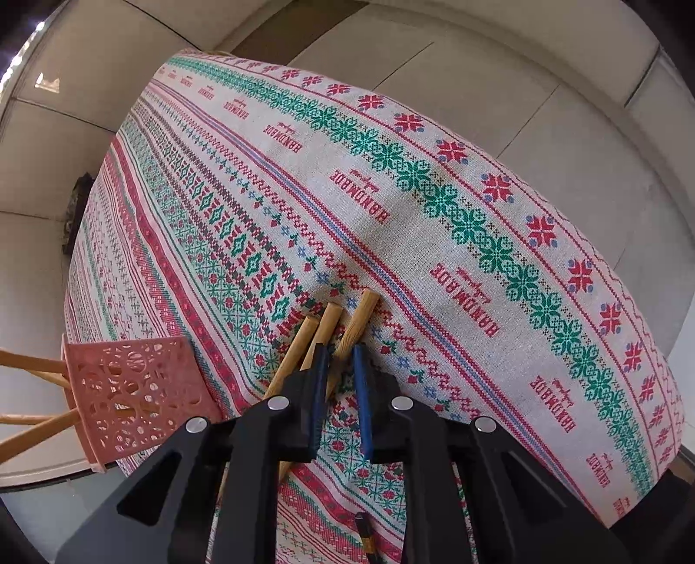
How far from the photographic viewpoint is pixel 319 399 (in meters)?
0.083

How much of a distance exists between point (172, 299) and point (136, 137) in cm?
25.7

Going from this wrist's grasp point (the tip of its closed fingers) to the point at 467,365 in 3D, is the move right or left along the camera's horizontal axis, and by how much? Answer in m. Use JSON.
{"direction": "right", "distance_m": 0.053}

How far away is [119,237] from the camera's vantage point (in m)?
0.227

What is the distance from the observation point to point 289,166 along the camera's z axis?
0.463ft

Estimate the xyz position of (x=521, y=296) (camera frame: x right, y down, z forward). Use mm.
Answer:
(77, 4, 97)

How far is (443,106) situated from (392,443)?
0.540 meters

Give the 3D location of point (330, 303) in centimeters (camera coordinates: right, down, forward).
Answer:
(-0.6, 0.8, 12.9)

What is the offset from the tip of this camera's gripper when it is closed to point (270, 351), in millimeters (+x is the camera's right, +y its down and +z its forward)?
(-41, -1, 11)

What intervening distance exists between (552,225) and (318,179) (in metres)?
0.119

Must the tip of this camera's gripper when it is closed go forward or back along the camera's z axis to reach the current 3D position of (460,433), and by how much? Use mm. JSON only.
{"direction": "back", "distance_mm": 63}

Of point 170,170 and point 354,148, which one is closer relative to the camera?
point 354,148

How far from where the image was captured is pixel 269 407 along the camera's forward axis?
0.240 ft

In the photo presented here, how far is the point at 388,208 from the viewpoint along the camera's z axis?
118mm

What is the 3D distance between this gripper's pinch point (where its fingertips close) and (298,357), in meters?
0.024

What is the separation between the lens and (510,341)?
98mm

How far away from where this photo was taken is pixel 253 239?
14.9 cm

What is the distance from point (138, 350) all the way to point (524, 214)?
0.739 feet

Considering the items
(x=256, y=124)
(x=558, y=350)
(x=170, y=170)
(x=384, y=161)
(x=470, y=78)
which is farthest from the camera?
(x=470, y=78)

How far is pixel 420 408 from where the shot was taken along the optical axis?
0.073 meters

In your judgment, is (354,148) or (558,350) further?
(354,148)

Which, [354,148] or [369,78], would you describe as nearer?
[354,148]

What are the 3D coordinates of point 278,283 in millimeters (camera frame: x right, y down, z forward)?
(-34, -2, 140)

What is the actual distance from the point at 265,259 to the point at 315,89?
0.384 feet

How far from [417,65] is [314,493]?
2.278 ft

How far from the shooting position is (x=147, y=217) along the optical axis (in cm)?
20.1

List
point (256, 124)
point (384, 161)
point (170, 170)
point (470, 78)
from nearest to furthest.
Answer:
point (384, 161) < point (256, 124) < point (170, 170) < point (470, 78)
